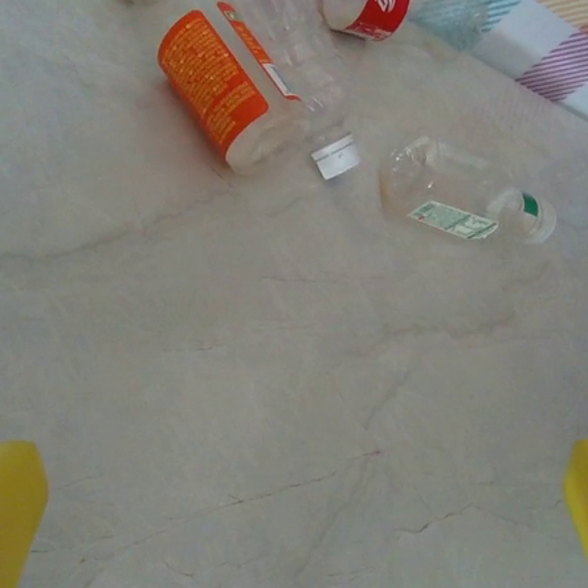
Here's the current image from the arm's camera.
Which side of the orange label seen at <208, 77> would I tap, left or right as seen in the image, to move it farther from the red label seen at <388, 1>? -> Right.
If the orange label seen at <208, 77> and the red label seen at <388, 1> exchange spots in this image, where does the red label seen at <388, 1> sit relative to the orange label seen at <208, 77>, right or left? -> Left.
